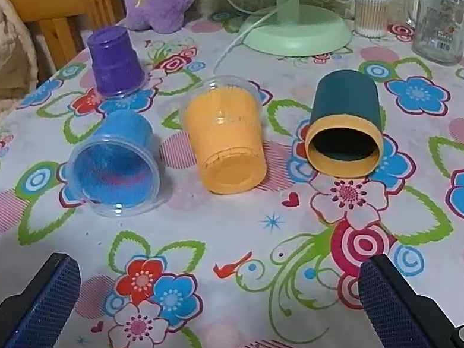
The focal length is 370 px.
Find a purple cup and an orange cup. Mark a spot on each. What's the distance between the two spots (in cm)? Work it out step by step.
Purple cup: pixel (113, 62), depth ~ 42.7 cm
Orange cup: pixel (229, 140), depth ~ 28.1 cm
Offset across the image ~ 17.2 cm
Depth offset = 42.7 - 28.1 = 14.6 cm
Total distance = sqrt(offset across the image**2 + depth offset**2) = sqrt(17.2**2 + 14.6**2) = 22.6 cm
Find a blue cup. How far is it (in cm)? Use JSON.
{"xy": [117, 163], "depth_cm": 34.2}
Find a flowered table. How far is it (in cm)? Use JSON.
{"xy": [256, 344], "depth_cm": 20.9}
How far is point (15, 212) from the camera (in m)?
0.322
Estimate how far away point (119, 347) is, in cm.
21.5
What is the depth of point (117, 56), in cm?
42.5
